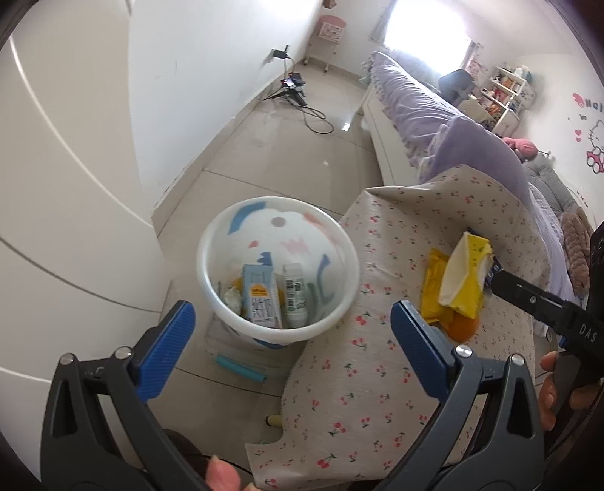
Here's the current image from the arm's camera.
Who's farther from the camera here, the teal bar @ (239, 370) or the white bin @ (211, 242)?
That's the teal bar.
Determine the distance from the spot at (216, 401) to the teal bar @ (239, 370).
About 5.8 in, straight-line.
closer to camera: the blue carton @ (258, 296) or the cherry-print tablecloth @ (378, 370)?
The cherry-print tablecloth is nearer the lens.
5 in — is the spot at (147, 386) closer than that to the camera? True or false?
true
